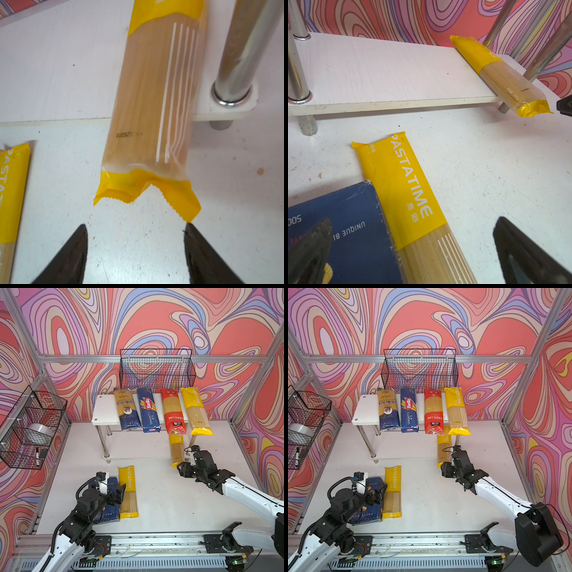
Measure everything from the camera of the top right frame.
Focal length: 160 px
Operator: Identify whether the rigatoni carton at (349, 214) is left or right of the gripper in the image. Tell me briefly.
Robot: Left, judging by the image.
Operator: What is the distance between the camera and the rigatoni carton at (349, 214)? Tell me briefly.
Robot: Approximately 14.1 cm.
